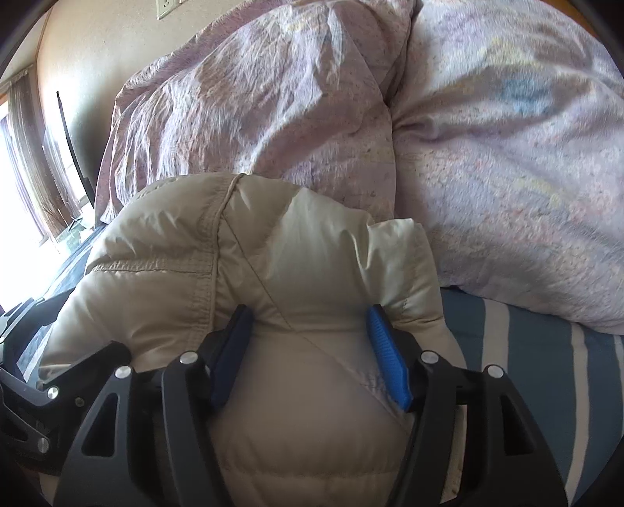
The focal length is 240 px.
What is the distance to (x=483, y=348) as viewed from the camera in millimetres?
146

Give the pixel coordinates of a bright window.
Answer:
[15, 164]

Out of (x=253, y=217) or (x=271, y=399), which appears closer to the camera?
(x=271, y=399)

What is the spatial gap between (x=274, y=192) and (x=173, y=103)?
0.778 feet

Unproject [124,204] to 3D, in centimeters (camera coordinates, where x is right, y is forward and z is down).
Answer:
(-29.3, 28.6, -8.0)

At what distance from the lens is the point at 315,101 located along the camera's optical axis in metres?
0.157

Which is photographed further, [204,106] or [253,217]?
[204,106]

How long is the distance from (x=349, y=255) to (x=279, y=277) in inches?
1.41

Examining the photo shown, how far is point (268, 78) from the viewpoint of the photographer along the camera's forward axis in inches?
6.76

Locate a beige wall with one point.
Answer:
(90, 51)

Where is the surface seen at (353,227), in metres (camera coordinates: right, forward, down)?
(0.021, 0.118, -0.014)

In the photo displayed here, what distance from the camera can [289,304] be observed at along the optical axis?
0.117 m

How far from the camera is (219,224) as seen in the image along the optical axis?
121 mm

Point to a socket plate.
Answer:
[166,7]

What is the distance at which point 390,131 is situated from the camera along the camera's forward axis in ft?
0.612

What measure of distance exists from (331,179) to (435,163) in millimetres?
89

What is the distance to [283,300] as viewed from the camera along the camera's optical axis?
4.61 inches

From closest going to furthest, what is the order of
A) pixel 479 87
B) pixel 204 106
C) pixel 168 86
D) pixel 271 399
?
pixel 271 399 < pixel 479 87 < pixel 204 106 < pixel 168 86

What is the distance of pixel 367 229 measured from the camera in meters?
0.119

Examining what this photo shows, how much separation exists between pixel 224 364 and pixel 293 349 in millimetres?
40
